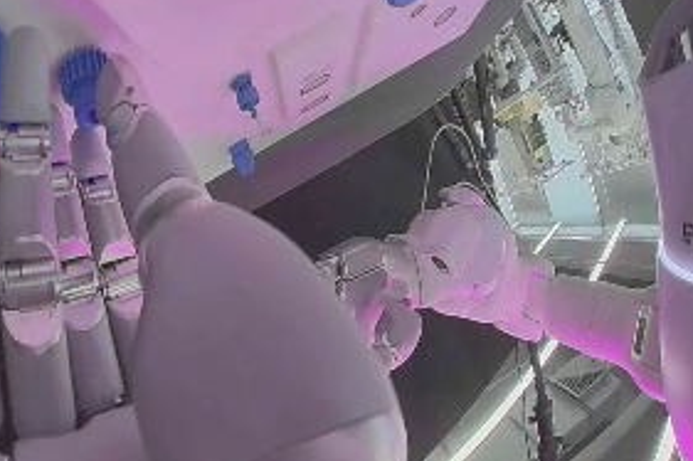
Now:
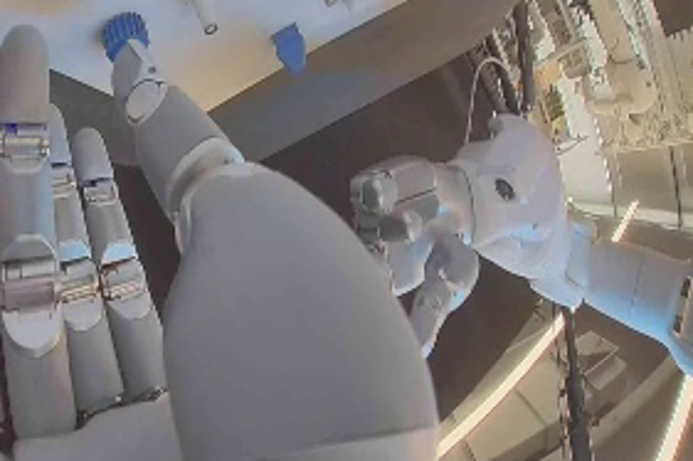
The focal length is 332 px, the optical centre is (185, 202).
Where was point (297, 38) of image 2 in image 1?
[246, 150]
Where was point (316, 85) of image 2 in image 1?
[278, 165]
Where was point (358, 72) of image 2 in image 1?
[317, 150]
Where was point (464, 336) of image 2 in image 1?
[445, 370]
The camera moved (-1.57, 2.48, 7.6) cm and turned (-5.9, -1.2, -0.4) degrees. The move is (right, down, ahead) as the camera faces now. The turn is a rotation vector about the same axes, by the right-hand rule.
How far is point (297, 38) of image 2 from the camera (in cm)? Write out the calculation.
Same point in image 1: (246, 150)
Lens distortion: too large to triangulate
Depth ≈ 20.6 cm
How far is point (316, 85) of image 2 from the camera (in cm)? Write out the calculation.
Same point in image 1: (278, 165)
Lens distortion: too large to triangulate
Depth ≈ 36.1 cm
